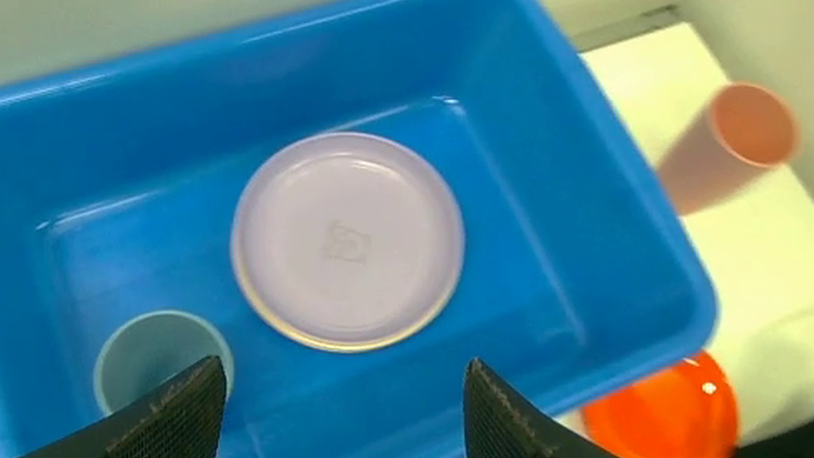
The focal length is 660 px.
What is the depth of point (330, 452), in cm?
55.3
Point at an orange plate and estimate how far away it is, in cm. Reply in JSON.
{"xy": [671, 423], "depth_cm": 60.6}
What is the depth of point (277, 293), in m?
0.57
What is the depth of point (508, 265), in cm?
63.7
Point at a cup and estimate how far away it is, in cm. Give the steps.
Location: (160, 343)
Edge pixels: (94, 368), (228, 347)
Size in the image = sqrt((228 - 94)^2 + (368 - 347)^2) = 136 px
Physical size: about 8.9 cm
Distance = focal length * physical size / size in the image = 660 * 8.9 / 136 = 43.2 cm
